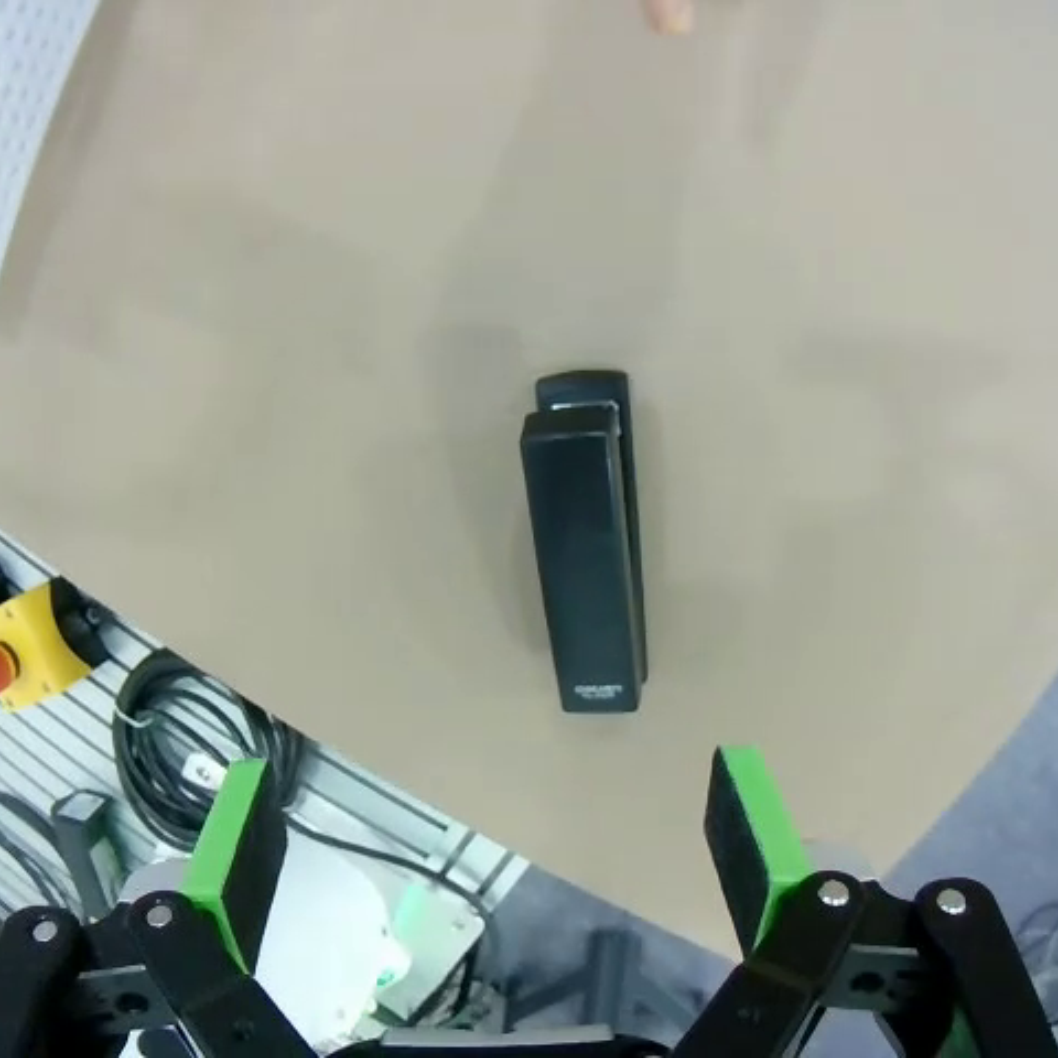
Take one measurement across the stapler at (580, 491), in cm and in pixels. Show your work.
True size ≈ 12.0 cm
Endpoints: (572, 371), (596, 712)
Size in the image = √((596 - 572)² + (712 - 371)²) = 342 px
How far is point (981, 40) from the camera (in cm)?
20.8
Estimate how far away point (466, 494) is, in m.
0.303
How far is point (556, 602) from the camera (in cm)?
26.2
